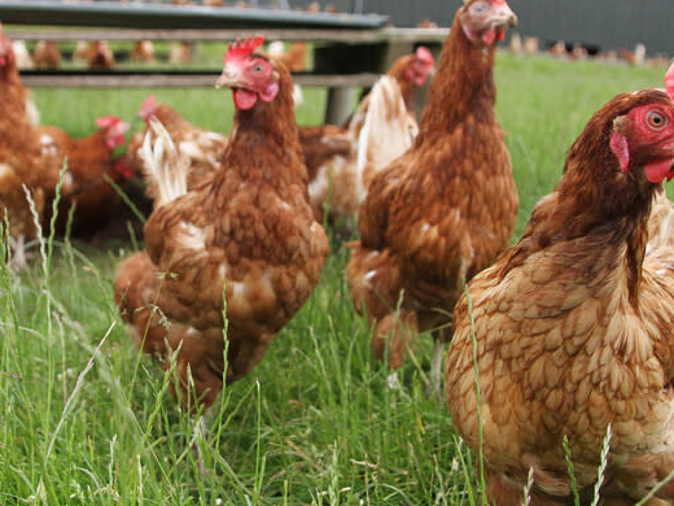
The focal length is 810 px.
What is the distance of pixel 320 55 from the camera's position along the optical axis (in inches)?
223

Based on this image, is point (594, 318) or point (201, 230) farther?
point (201, 230)

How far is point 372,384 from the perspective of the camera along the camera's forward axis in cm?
239

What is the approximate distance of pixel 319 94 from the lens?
31.8 feet

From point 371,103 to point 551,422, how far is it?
7.74 feet

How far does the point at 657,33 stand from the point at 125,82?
2680 centimetres

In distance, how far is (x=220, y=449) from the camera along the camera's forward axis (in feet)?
7.10

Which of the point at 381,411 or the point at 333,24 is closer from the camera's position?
the point at 381,411

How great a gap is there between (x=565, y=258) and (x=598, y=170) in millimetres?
163

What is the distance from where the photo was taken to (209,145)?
3891 millimetres

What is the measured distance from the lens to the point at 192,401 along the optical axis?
221cm

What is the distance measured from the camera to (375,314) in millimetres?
2706

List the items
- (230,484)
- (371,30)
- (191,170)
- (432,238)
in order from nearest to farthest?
(230,484) → (432,238) → (191,170) → (371,30)

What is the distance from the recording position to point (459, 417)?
1592 millimetres

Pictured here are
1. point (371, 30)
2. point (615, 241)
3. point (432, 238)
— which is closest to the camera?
point (615, 241)

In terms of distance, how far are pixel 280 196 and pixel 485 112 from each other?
2.54 ft

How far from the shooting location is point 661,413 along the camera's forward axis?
1.50m

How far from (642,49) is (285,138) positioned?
2413 centimetres

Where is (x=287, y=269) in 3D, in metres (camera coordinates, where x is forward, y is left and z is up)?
(2.14, 0.13, -0.04)

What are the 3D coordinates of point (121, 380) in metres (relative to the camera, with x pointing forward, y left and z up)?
(1.99, 0.54, -0.32)

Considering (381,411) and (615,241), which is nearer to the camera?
(615,241)

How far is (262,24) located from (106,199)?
1322mm

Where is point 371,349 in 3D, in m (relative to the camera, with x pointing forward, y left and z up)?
(2.54, -0.11, -0.30)
